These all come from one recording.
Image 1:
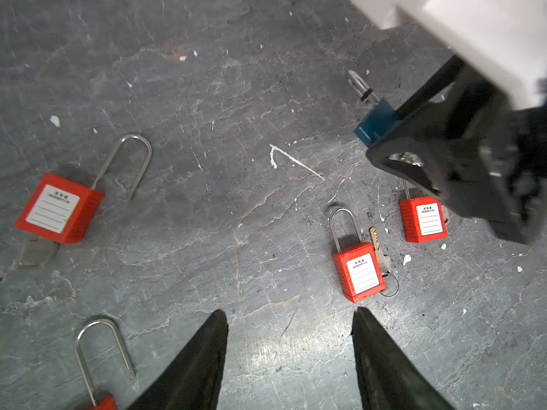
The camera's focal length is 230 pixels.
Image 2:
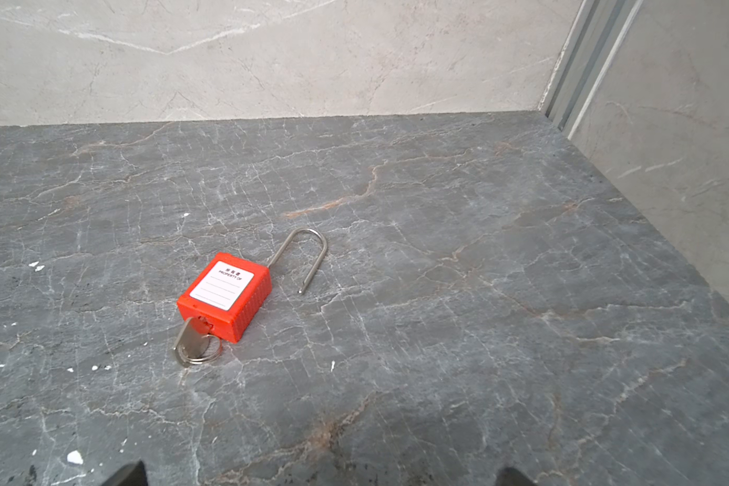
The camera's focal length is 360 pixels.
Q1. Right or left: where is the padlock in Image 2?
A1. Left

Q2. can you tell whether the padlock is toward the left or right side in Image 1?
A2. Right

